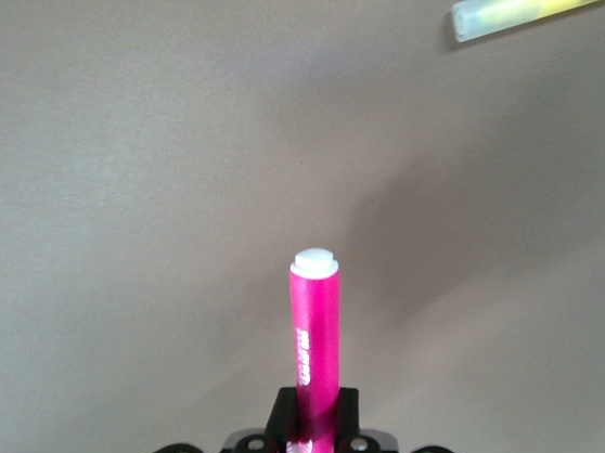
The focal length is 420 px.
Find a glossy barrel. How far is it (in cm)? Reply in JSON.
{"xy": [312, 346], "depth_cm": 13.2}
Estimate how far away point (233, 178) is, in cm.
20.1
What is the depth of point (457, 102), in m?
0.200
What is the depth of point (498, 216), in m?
0.222
